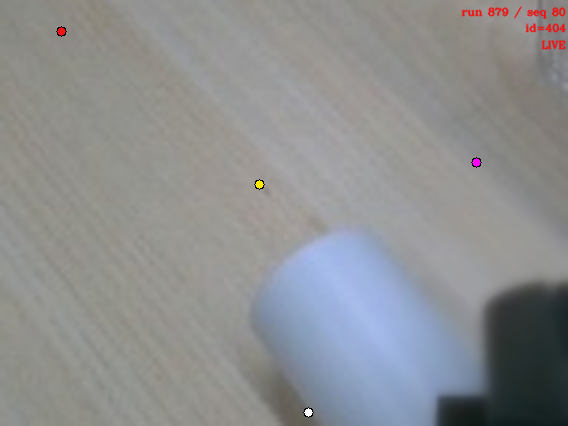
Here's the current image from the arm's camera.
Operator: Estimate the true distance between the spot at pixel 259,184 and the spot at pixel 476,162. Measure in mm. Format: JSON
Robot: {"result_mm": 43}
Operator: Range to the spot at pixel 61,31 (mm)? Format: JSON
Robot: {"result_mm": 200}
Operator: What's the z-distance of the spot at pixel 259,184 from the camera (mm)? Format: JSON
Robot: {"result_mm": 168}
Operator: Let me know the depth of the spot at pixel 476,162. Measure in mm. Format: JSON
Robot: {"result_mm": 162}
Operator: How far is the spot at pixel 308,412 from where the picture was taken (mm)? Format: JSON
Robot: {"result_mm": 139}
